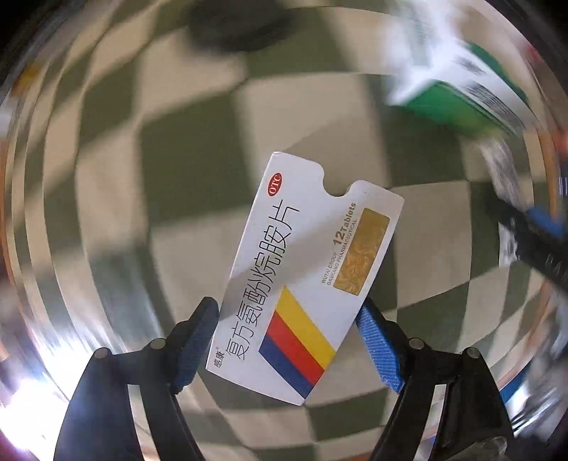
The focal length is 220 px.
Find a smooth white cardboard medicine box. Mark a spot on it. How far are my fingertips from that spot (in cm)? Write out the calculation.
Where the fingertips would meet: pixel (286, 298), depth ≈ 13.1 cm
Smooth white cardboard medicine box: pixel (302, 280), depth ≈ 10.5 cm
Ahead = object depth - fingertip depth = 10.5 - 13.1 = -2.6 cm
Right of the fingertips ≈ 0.8 cm
Down from the fingertips ≈ -1.6 cm
Total distance = sqrt(ahead^2 + right^2 + down^2) = sqrt((-2.6)^2 + 0.8^2 + (-1.6)^2) = 3.2 cm
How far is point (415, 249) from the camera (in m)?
0.120
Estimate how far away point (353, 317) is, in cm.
10.3
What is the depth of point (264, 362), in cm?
10.8
